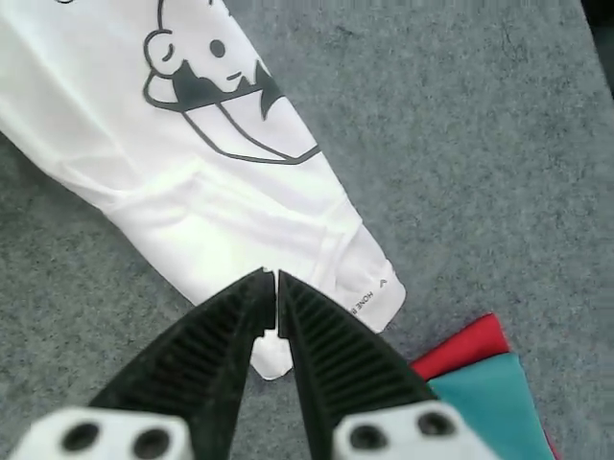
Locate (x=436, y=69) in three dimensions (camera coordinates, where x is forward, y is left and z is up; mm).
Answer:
(314, -96, 113)

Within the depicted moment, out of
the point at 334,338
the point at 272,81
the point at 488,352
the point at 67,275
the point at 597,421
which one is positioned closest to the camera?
the point at 334,338

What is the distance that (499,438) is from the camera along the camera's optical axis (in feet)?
1.005

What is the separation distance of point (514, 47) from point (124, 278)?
0.324m

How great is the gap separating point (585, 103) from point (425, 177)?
16.5 centimetres

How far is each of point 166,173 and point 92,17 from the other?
9.3 centimetres

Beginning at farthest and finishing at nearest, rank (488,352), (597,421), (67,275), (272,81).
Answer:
1. (597,421)
2. (488,352)
3. (272,81)
4. (67,275)

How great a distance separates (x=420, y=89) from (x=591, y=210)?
18.6cm

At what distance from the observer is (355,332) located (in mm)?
104

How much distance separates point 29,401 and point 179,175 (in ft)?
0.489

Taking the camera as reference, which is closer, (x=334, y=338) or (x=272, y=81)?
(x=334, y=338)

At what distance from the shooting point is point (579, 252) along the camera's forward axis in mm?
362

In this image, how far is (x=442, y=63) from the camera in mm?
316

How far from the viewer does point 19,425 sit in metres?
0.238

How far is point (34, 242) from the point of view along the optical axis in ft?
0.778

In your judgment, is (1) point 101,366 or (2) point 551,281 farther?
(2) point 551,281

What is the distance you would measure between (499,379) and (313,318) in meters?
0.255

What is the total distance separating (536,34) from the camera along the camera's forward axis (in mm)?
341

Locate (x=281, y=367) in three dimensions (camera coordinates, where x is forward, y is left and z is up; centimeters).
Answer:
(28.0, 1.3, -9.1)

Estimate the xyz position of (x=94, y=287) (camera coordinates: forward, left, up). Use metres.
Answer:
(0.247, 0.117, -0.034)

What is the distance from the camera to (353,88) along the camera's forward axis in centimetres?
29.4

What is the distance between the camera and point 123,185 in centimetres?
24.6
